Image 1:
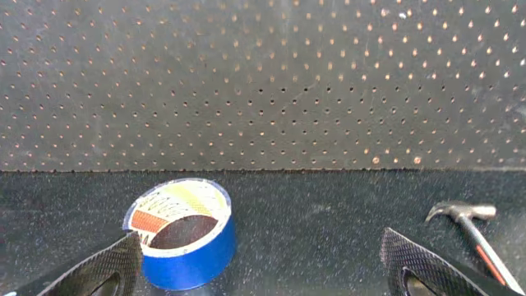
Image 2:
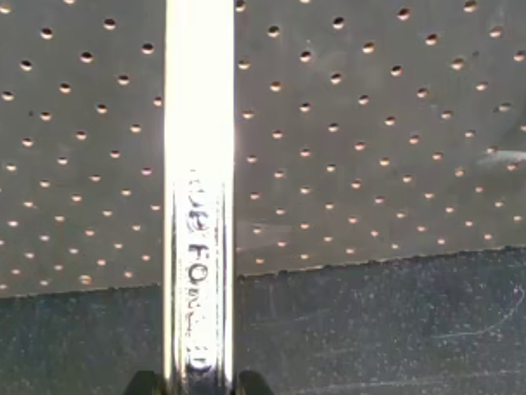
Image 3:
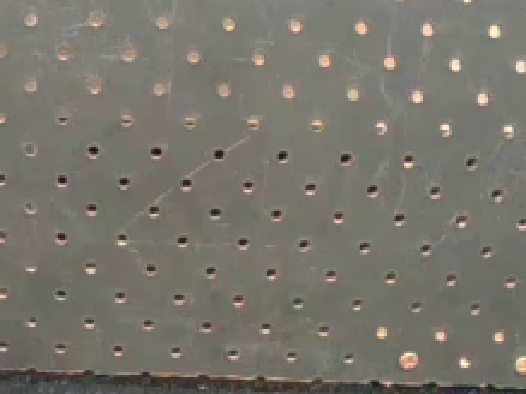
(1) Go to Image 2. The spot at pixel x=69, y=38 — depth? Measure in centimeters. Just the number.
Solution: 22.0
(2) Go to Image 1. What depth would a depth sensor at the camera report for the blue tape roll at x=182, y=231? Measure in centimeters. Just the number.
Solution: 27.5
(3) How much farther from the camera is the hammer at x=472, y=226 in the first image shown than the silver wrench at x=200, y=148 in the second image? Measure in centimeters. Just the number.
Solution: 15.5
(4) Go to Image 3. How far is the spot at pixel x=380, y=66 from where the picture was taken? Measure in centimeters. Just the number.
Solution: 33.2
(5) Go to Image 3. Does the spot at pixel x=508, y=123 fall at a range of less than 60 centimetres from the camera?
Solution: Yes
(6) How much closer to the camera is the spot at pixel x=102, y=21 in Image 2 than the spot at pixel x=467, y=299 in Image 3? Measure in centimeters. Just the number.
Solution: 15.0
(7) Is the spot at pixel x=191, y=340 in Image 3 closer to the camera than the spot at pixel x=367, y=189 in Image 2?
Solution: No
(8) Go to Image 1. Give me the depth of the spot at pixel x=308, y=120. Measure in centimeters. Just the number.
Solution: 32.4
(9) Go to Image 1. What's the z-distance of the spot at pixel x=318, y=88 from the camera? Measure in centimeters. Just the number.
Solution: 30.8
